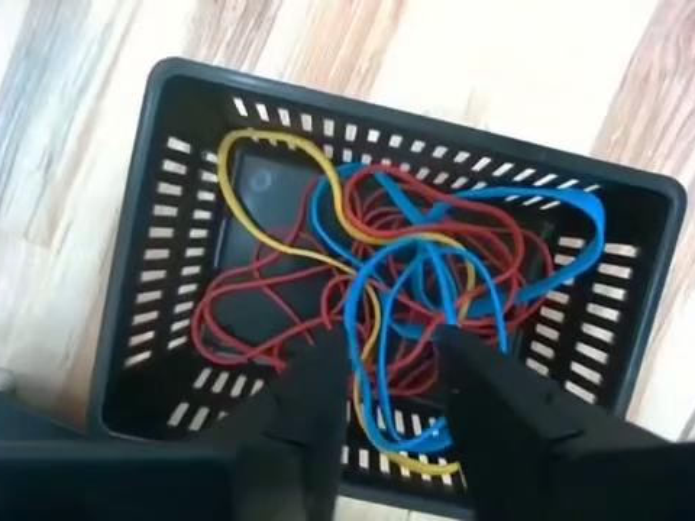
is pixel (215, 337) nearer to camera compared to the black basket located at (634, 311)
no
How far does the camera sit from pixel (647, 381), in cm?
19.4 centimetres
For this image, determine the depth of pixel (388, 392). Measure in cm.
18.0 centimetres
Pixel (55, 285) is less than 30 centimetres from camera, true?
yes
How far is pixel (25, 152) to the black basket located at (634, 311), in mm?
223 millimetres
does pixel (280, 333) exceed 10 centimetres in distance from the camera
yes
